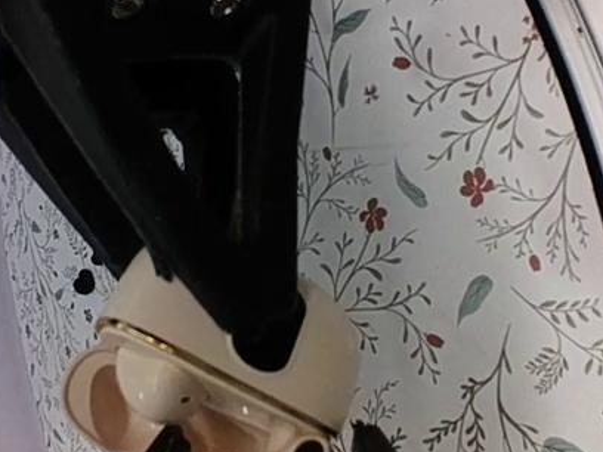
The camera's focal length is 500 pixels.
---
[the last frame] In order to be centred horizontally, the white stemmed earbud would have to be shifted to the right.
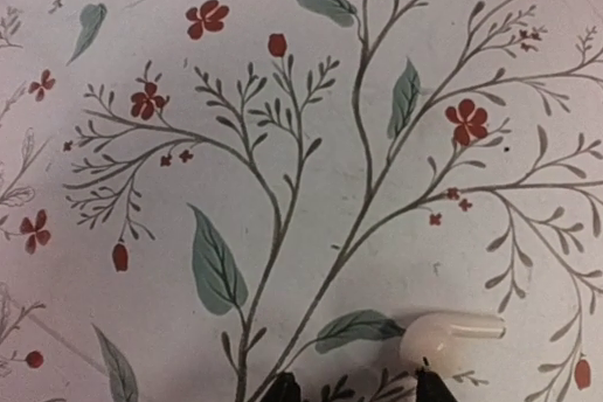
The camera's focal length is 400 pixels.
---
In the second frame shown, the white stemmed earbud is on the right.
